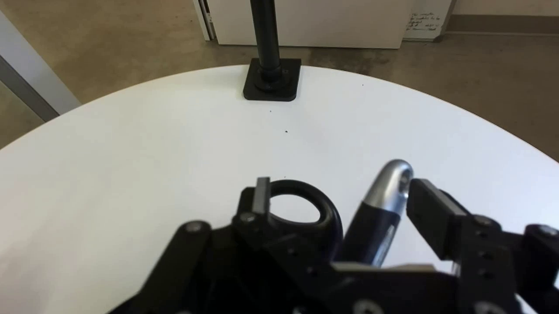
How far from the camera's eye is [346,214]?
36.5cm

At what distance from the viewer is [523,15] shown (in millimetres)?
1641

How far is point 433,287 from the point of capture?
90 mm

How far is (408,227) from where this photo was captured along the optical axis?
350 millimetres

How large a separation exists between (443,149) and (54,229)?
494 millimetres

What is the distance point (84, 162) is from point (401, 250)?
427 mm

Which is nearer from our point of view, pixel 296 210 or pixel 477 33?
pixel 296 210

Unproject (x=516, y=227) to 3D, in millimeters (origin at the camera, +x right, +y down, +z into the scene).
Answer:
(248, 73, 337)

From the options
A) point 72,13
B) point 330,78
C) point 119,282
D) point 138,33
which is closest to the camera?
point 119,282

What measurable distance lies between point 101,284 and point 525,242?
38.4 cm

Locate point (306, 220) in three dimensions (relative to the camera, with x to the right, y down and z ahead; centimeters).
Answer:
(3.0, 7.1, 36.6)

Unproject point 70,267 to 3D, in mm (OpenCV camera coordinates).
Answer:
(-239, 124, 365)

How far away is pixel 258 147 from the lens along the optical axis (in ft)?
1.43

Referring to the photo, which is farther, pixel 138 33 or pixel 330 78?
pixel 138 33

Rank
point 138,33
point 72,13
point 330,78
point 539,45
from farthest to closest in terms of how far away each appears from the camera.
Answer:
1. point 72,13
2. point 138,33
3. point 539,45
4. point 330,78

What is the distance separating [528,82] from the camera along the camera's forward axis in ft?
4.99

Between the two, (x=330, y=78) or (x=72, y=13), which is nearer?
(x=330, y=78)

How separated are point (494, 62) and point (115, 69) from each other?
6.756ft

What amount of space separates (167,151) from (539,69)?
1849mm

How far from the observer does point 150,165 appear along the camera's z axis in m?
0.44

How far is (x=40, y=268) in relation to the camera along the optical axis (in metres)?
0.37

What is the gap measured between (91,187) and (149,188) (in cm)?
8.2

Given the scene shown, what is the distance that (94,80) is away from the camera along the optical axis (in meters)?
1.84
